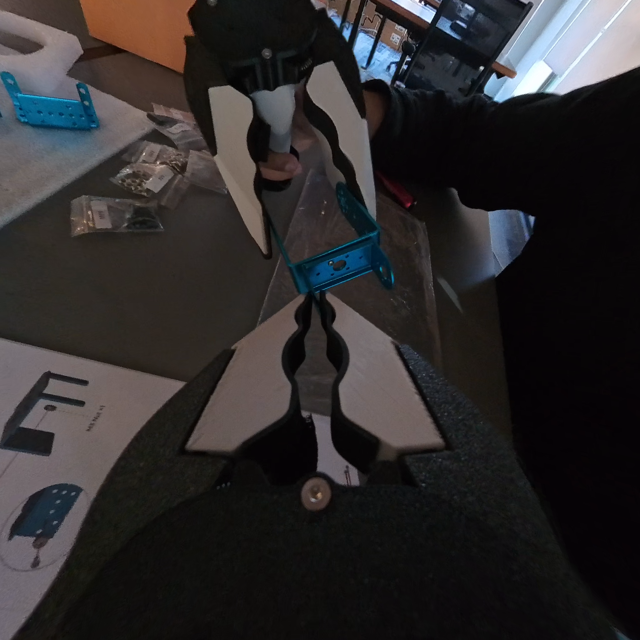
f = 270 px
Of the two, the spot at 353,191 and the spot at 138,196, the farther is the spot at 138,196.
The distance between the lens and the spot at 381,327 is 25.7 cm.
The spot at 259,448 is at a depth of 6.5 cm.
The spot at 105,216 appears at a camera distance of 21.6 cm.
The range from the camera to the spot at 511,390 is 28.0 cm.
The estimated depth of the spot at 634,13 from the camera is 256.5 cm.
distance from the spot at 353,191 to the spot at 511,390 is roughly 26.1 cm
